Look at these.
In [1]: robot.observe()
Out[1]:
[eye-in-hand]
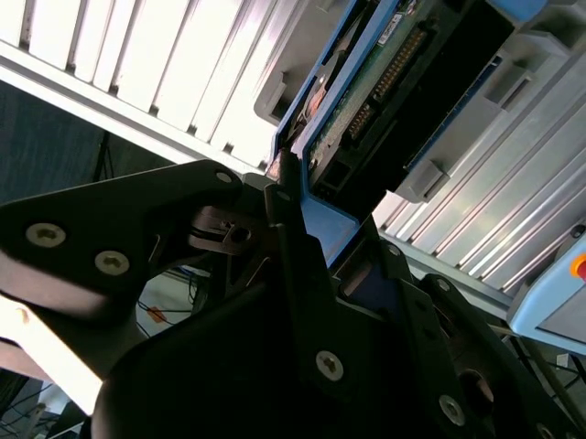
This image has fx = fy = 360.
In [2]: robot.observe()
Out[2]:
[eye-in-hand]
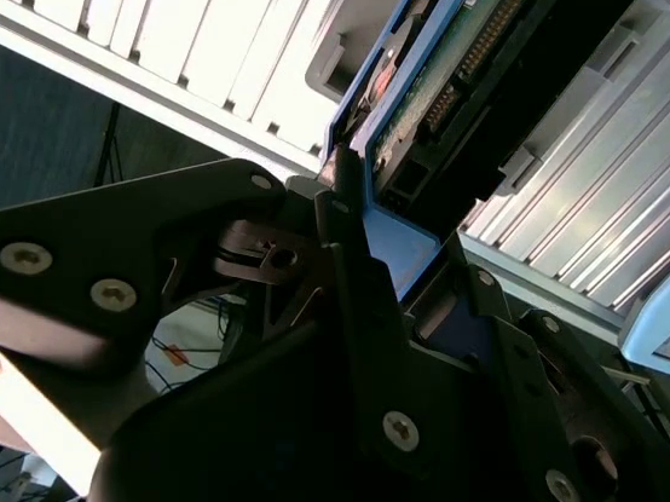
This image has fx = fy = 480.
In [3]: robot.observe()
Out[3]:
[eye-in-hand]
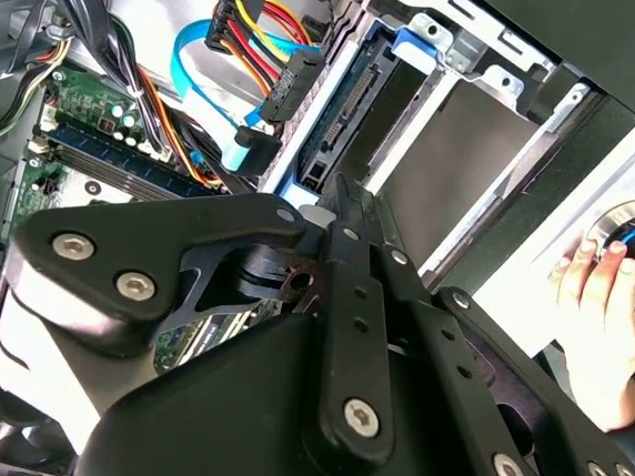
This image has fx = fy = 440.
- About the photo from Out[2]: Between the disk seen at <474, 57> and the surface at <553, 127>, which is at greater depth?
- I think the surface at <553, 127>.
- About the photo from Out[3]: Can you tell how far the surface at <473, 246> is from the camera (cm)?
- Estimated at 18.9 centimetres.
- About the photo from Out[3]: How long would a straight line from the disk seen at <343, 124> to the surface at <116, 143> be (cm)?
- Estimated: 20.3 centimetres.
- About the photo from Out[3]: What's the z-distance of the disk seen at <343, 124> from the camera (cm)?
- Maybe 18.3 centimetres.
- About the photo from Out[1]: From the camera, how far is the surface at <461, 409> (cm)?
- Somewhere near 7.1 centimetres.
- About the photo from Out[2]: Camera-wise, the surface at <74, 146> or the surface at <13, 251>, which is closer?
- Should be the surface at <13, 251>.
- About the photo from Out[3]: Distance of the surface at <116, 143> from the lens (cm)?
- Close to 31.2 centimetres.
